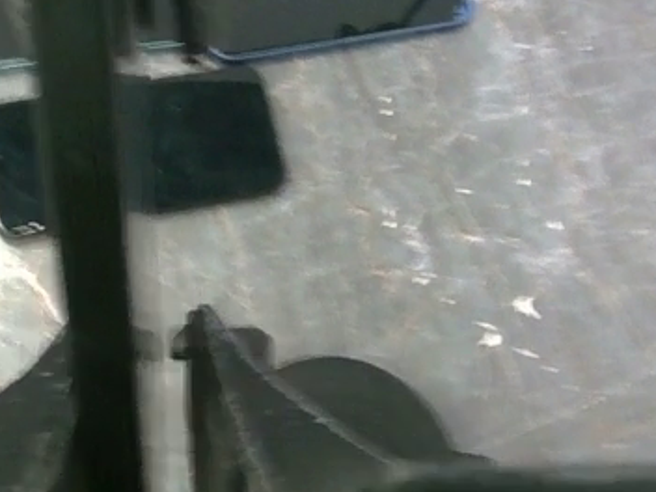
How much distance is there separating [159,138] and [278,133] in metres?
0.06

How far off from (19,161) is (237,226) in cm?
11.2

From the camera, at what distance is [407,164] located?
427 millimetres

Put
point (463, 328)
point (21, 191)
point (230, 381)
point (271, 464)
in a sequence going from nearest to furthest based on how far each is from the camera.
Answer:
point (271, 464) < point (230, 381) < point (21, 191) < point (463, 328)

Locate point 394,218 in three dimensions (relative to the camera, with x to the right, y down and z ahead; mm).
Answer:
(31, -14, 417)

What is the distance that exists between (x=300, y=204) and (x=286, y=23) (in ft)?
0.32

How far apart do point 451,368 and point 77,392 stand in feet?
1.09

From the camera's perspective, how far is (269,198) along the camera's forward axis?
0.40 m

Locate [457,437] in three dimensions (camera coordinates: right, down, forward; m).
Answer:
(0.057, 0.088, 0.394)

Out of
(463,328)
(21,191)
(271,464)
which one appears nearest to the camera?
(271,464)

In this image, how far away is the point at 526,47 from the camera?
46.3 cm

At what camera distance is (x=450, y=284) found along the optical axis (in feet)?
1.36

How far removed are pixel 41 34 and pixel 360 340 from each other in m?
0.34

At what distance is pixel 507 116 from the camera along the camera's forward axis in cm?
44.8

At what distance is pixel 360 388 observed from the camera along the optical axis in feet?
1.24

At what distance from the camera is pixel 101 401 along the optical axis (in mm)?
84

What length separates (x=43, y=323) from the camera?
361 millimetres

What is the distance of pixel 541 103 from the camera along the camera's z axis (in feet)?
1.49

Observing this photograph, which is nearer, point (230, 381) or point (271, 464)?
point (271, 464)

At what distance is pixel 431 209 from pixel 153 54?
6.41 inches

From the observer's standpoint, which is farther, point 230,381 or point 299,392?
point 299,392

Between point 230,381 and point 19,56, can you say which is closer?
point 230,381

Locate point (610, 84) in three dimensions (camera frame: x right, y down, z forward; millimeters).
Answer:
(146, -86, 468)
